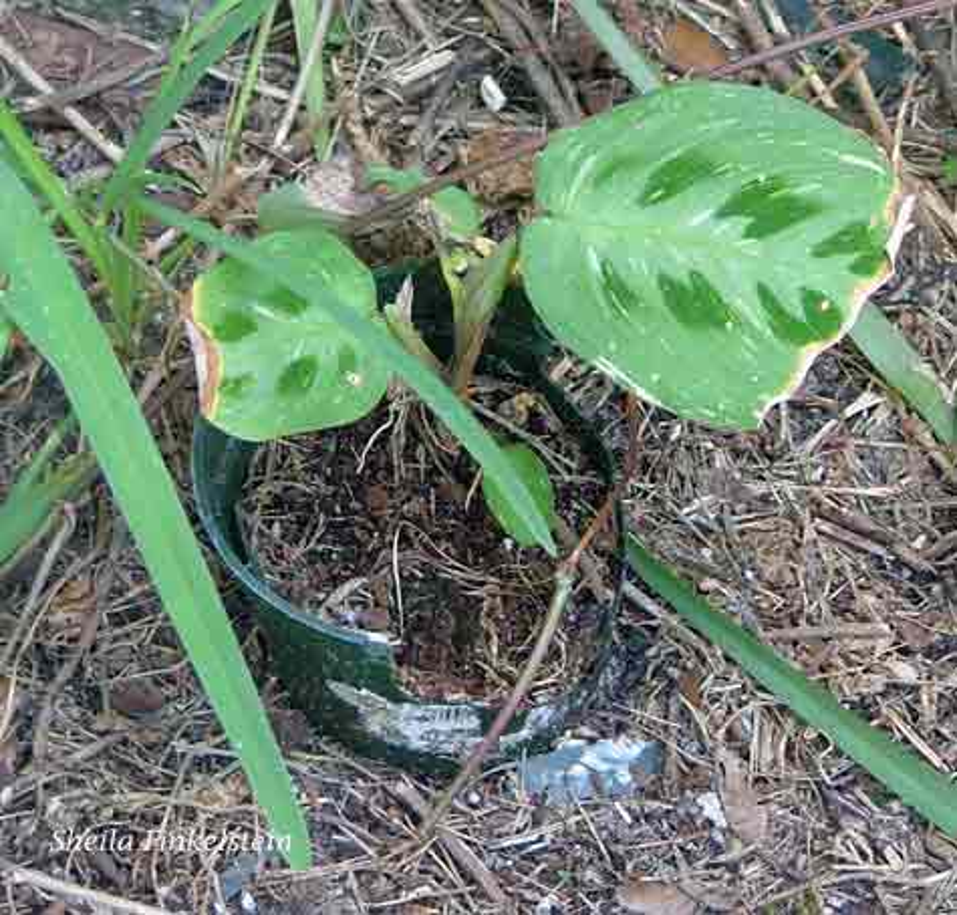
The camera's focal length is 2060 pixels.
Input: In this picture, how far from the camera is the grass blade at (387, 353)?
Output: 22.4 inches
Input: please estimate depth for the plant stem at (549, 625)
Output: 26.6 inches
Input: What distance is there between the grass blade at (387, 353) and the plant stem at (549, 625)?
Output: 5.6 inches
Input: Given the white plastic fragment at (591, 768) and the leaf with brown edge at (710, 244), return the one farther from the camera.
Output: The white plastic fragment
